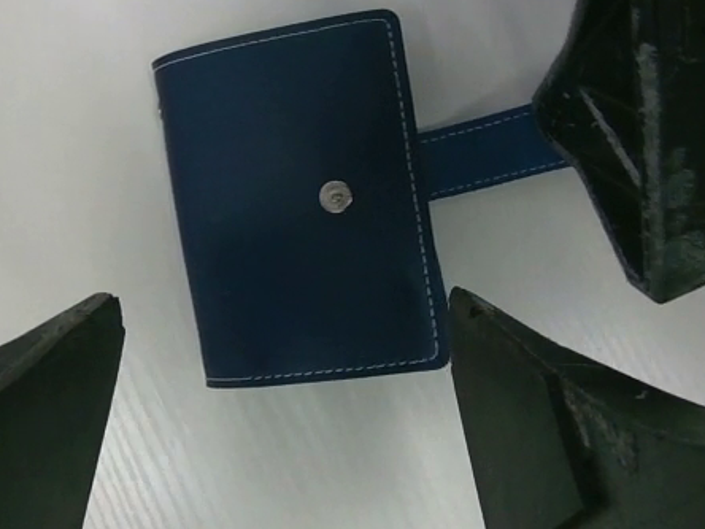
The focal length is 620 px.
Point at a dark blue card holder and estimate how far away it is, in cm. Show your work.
Location: (307, 175)
Edges: (341, 15), (399, 370)
Size in pixels = √((399 − 341)² + (370 − 15)²) = 360 px
True size ≈ 10.2 cm
Depth = focal length × true size / size in pixels = 620 × 10.2 / 360 = 17.6 cm
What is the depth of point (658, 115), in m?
0.096
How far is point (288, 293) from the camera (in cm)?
17.9
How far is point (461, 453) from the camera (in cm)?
19.2
